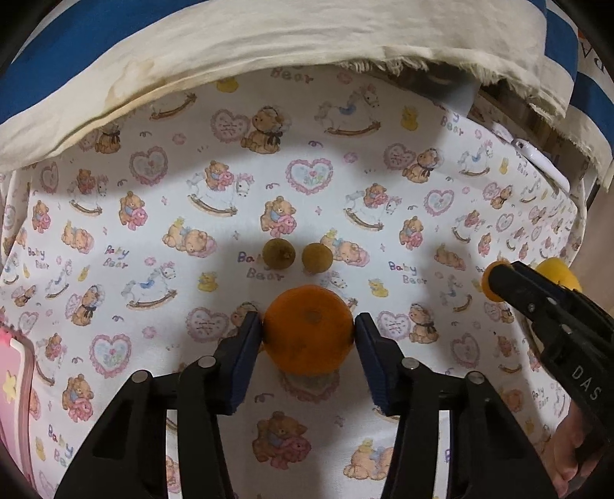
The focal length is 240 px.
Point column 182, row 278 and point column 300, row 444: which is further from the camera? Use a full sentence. Of point column 182, row 278 and point column 300, row 444, the one sitting further away is point column 182, row 278.
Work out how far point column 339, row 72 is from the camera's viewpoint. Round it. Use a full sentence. In this image, the depth of point column 339, row 72 is roughly 12 centimeters.
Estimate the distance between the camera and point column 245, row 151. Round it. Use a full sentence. The z-distance from the camera to point column 245, row 151 is 16 centimeters.
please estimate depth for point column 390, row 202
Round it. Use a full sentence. In this image, the depth of point column 390, row 202 is roughly 20 centimeters.
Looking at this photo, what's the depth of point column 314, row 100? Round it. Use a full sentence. Looking through the camera, point column 314, row 100 is about 13 centimeters away.
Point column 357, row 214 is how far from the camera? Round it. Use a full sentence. Point column 357, row 214 appears at a camera distance of 20 centimeters.
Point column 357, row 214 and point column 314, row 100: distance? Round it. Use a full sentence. The distance from point column 357, row 214 to point column 314, row 100 is 11 centimeters.
